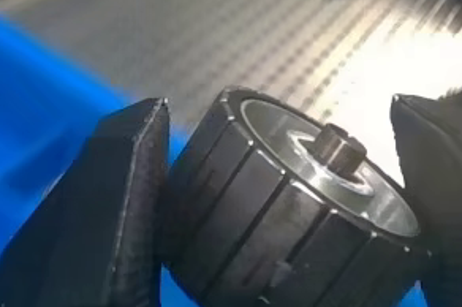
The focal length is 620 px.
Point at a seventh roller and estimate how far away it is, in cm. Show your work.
Location: (299, 227)
Edges: (179, 157), (394, 306)
Apparent span = √((394 − 179)² + (306 − 157)²) = 262 px
Physical span ≈ 3.6 cm
Depth = focal length × physical span ÷ apparent span = 620 × 3.6 ÷ 262 = 8.5 cm
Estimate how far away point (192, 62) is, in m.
0.41
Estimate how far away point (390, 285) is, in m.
0.08
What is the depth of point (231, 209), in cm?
8.2
